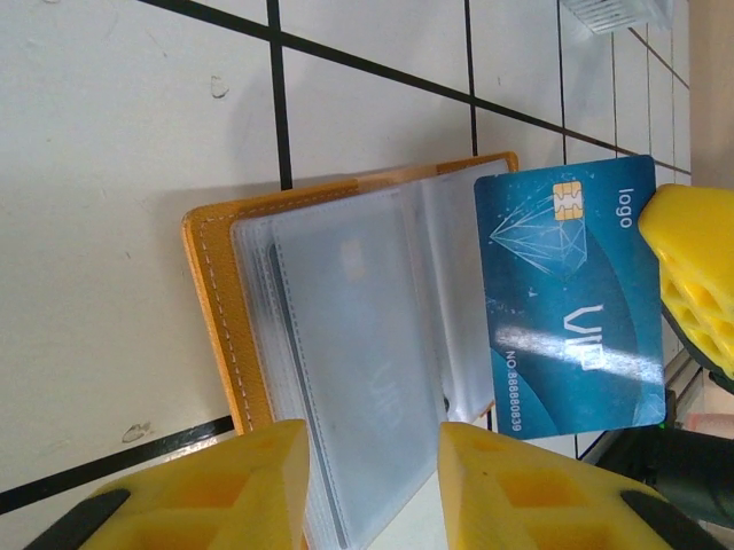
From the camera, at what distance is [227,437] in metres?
0.112

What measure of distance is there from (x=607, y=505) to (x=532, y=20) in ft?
0.807

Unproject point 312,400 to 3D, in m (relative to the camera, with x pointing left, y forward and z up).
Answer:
(0.014, 0.117, -0.032)

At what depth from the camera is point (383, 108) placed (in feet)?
0.501

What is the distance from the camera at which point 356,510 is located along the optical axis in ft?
0.408

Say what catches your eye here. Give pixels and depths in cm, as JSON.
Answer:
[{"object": "open orange wallet", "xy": [343, 332], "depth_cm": 12.4}]

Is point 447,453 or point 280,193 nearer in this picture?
point 447,453

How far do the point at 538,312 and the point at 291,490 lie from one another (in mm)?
96

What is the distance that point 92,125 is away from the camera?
0.091 metres

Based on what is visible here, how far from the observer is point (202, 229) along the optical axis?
3.90 inches

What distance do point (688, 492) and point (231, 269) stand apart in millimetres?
372

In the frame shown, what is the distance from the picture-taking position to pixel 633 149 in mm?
365

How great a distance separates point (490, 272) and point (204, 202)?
85 mm

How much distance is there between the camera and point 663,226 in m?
0.129

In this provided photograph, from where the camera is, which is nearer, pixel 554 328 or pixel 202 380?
pixel 202 380

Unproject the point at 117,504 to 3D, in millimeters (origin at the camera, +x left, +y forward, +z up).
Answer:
(33, 60, -31)

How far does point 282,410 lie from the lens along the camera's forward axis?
112 mm

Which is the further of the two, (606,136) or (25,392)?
(606,136)
